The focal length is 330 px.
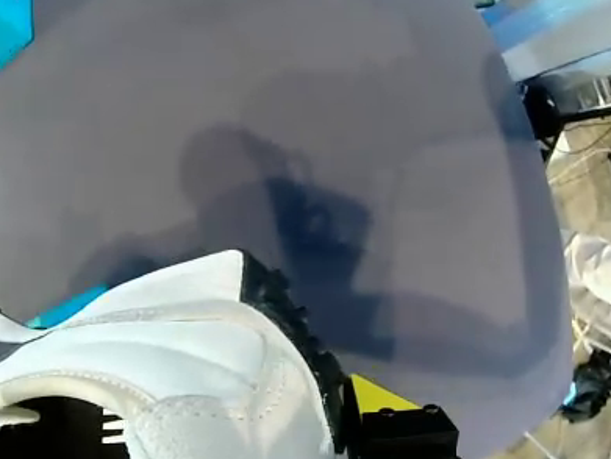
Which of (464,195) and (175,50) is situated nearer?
(175,50)

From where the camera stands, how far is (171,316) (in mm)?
86

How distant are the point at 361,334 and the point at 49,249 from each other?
0.435m

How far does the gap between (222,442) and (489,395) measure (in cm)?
54.9

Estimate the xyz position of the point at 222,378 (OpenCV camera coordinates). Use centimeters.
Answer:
(-2.0, 3.5, 7.1)

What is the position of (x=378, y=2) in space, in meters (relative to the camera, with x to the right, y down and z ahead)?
(0.096, -0.315, 0.369)

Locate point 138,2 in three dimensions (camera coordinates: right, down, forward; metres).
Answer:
(-0.233, -0.317, 0.333)

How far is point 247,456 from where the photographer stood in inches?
2.38

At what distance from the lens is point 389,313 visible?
1.320 feet

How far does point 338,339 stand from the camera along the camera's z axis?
0.396 meters

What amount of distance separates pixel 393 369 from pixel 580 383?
6.596ft

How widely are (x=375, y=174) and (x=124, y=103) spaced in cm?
32.4

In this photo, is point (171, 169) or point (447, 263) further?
point (447, 263)

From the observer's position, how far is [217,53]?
35.4 centimetres

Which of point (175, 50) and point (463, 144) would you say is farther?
point (463, 144)

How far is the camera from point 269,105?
1.201 ft

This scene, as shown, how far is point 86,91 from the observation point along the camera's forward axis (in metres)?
0.337

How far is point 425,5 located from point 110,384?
52.7 cm

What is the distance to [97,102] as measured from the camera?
1.117 feet

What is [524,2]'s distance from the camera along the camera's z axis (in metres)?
0.502

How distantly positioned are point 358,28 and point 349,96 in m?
0.101
